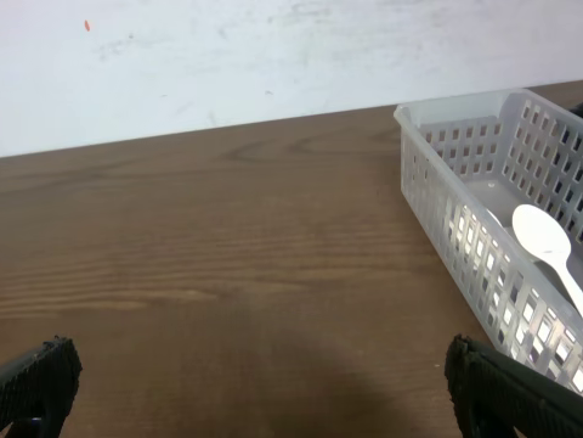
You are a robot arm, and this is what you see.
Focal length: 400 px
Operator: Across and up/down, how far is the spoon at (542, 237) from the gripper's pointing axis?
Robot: In the end effector's frame, pointing the fingers straight at the spoon at (542, 237) calls for a shift of 9.1 inches to the right and 3.2 inches down.
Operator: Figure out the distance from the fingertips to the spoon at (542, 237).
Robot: approx 12.6 inches
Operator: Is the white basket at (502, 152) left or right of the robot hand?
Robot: Right, judging by the image.
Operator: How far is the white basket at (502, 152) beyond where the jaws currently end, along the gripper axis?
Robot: 12.2 inches along the approach axis.
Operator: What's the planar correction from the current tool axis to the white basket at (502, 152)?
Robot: You'd move 9.6 inches to the right and 1.6 inches down.
